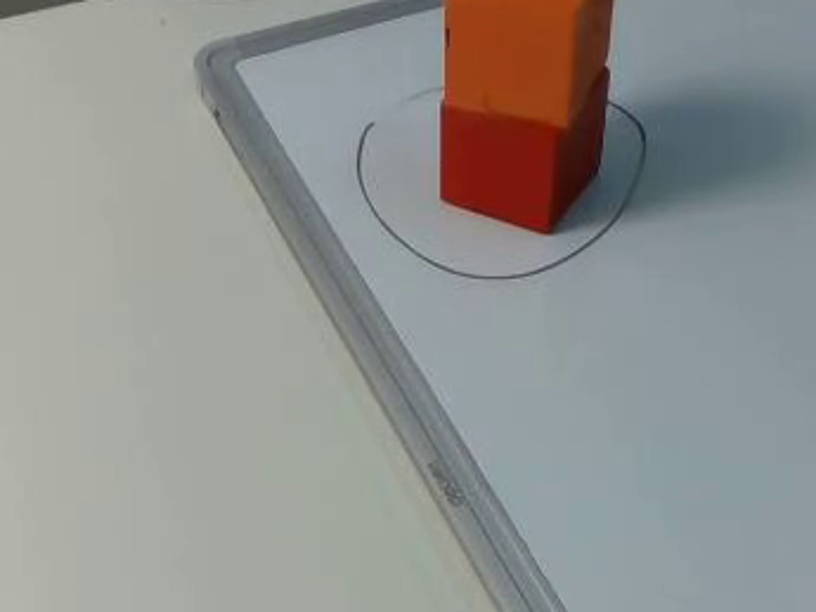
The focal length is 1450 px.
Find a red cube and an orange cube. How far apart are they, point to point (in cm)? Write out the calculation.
Red cube: pixel (519, 159), depth ~ 56.3 cm
Orange cube: pixel (528, 20), depth ~ 51.8 cm
Difference in the image plane ~ 3.9 cm
Depth difference = 56.3 - 51.8 = 4.5 cm
Straight-line distance = sqrt(difference in the image plane**2 + depth difference**2) = sqrt(3.9**2 + 4.5**2) = 6.0 cm
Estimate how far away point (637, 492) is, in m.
0.493
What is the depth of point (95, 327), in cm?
56.9
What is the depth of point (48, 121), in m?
0.663
